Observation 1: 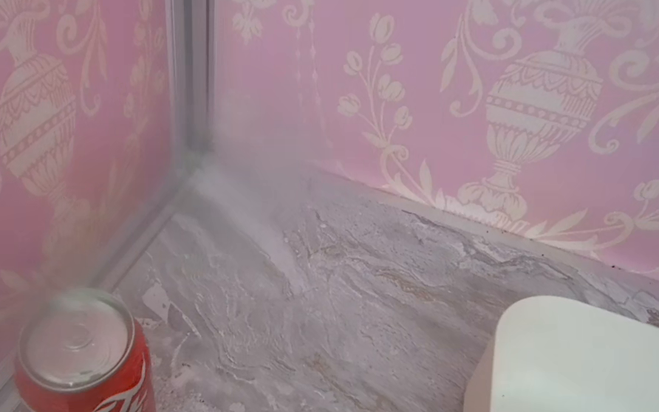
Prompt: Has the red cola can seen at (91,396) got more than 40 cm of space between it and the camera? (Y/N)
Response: N

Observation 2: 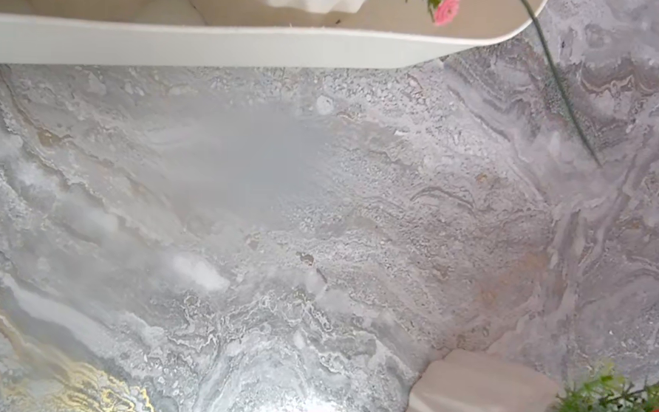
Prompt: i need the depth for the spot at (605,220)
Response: 40.5 cm

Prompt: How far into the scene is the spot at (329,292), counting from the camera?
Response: 29.7 cm

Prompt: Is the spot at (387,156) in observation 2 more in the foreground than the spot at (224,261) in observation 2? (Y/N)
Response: N

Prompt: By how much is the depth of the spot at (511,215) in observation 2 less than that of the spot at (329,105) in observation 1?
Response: 16.3 cm

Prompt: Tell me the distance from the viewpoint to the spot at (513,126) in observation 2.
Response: 36.2 cm

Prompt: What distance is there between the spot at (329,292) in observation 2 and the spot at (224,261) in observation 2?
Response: 6.8 cm

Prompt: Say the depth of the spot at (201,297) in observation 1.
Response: 38.8 cm

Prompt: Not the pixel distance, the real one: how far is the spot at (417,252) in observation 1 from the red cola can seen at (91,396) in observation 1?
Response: 32.9 cm

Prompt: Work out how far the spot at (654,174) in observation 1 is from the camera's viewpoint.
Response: 47.6 cm

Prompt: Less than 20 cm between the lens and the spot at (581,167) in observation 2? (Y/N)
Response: N

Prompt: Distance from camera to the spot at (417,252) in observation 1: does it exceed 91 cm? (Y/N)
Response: N

